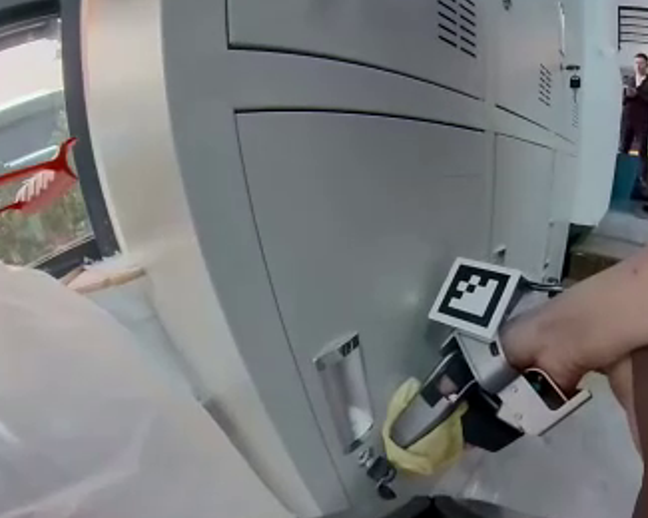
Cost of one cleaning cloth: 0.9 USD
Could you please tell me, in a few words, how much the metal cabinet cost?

Sorry, the photo can't show that.

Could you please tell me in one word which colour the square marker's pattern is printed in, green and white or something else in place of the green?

Black

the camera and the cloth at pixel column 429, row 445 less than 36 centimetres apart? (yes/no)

Yes.

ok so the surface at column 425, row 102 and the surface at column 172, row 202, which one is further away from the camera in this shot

The surface at column 425, row 102.

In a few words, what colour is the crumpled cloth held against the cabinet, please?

It is yellow.

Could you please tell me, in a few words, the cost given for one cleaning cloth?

0.9 USD

